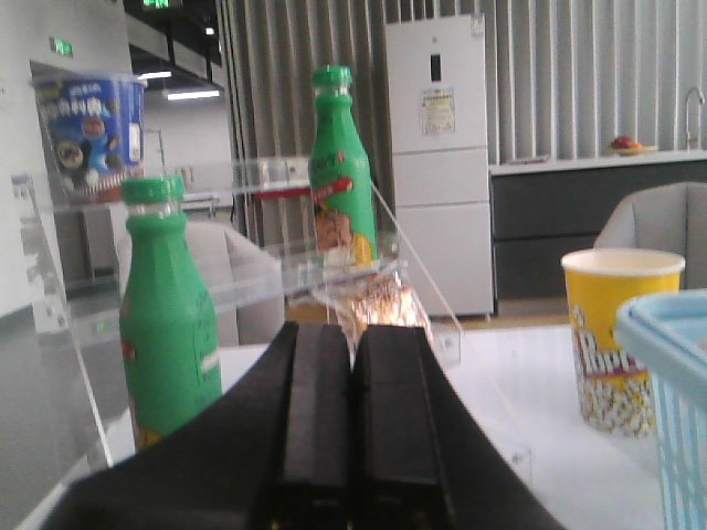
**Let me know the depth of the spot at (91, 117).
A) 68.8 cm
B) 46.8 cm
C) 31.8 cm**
B)

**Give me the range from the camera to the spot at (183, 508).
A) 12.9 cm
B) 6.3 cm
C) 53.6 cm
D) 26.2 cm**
B)

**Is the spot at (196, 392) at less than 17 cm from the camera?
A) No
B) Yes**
A)

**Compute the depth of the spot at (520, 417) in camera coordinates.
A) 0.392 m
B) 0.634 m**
B)

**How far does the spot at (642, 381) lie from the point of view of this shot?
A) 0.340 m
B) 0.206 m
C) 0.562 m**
C)

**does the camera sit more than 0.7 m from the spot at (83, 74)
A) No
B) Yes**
A)

